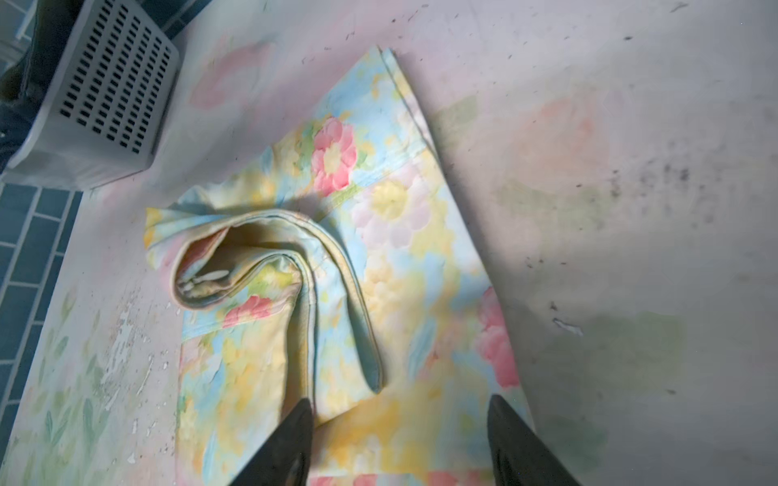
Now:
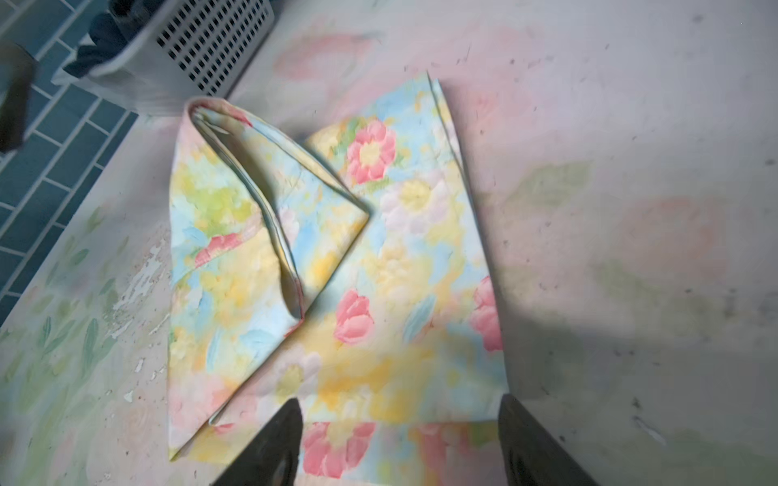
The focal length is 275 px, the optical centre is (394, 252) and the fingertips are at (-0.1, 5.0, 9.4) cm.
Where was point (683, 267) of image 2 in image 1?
[571, 164]
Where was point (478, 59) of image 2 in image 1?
[364, 29]
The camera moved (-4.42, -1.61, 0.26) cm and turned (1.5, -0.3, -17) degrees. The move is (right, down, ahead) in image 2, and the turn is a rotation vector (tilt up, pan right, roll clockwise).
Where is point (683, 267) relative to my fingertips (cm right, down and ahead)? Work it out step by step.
In image 1: (571, 164)
Lens distortion: small
With the camera's turn undone = (571, 164) rotated by (-1.5, 0.3, 17) degrees = (589, 227)
Parallax in x = 589 − 683 = -94 px
Pixels from centre = 589 − 394 = 195 px
Depth = (focal length × move right − pixels from centre × move ahead) ÷ parallax = (275 × (-4.42) − 195 × 0.26) ÷ (-94) = (-1215.5 − 50.7) ÷ (-94) = -1266.2 ÷ (-94) = 13.5 cm
Right of the camera = (x − centre x) × depth ÷ focal length = (683 − 394) × 13.5 ÷ 275 = 14.2 cm
Down from the camera = (y − centre y) × depth ÷ focal length = (267 − 252) × 13.5 ÷ 275 = 0.7 cm
From the fingertips = (right, down, depth) − fingertips = (14.2, 0.7, 13.5) − (-0.1, 5.0, 9.4) = (14.3, -4.3, 4.1) cm
If I closed now, would that point be between the fingertips? no
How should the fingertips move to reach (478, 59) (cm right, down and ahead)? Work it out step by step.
In image 1: (364, 29)
Lens distortion: small, but non-square pixels can throw off triangulation
Depth by eye ≈ 23.7 cm
Right of the camera ≈ 7.2 cm
Down from the camera ≈ -15.7 cm
From the fingertips = (right, down, depth) − fingertips = (7.2, -15.7, 23.7) − (-0.1, 5.0, 9.4) = (7.3, -20.7, 14.3) cm
If I closed now, would that point be between the fingertips? no
